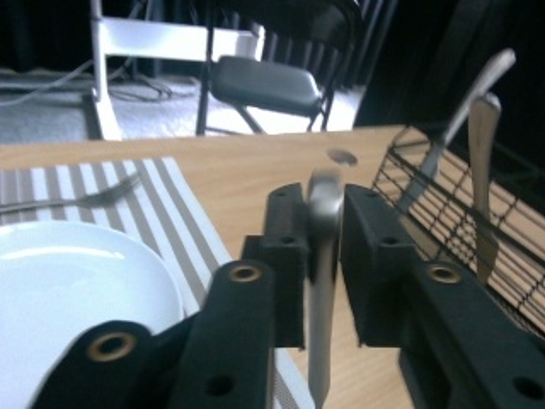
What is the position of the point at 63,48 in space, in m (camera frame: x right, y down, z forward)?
(-1.010, -0.756, 1.813)

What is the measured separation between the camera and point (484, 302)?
0.199ft

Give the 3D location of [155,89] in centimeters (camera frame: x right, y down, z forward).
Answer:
(-61.8, -61.1, 197.8)

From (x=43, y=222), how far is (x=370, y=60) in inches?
96.12

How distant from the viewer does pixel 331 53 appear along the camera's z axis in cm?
230.1

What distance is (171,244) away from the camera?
0.353 metres

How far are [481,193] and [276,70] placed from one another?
3.869 ft

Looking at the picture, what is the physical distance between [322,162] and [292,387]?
0.342 m

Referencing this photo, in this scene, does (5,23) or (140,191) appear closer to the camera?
(140,191)

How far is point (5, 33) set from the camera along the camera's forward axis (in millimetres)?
1660

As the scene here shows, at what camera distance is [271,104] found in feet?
3.767

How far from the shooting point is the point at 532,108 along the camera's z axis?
122.2cm

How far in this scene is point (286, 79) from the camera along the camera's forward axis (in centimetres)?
127.1

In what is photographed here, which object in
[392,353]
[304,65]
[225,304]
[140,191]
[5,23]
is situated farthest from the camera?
[304,65]

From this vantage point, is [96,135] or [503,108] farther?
[96,135]

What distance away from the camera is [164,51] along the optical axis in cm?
166.5

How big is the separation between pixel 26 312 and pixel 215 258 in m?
0.150

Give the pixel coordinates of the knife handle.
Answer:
(322,256)
